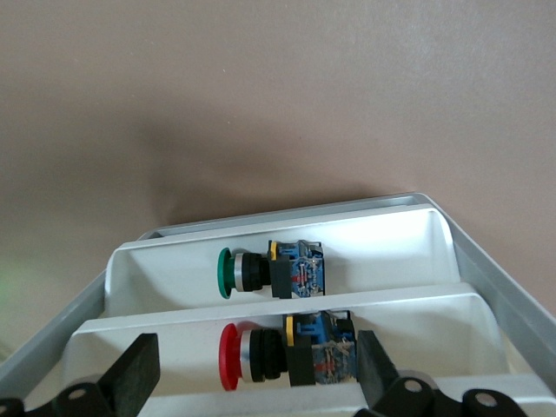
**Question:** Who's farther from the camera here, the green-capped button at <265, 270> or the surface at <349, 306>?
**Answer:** The more distant is the green-capped button at <265, 270>.

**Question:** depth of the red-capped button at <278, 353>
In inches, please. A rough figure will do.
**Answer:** Roughly 7 in from the viewpoint.

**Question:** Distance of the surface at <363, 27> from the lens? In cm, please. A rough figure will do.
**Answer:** Looks like 28 cm.

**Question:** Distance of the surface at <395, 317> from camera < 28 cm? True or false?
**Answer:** true

